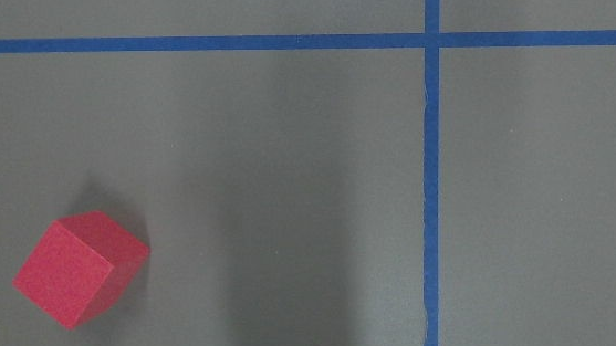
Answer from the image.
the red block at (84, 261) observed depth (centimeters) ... 32
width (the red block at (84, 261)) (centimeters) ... 7
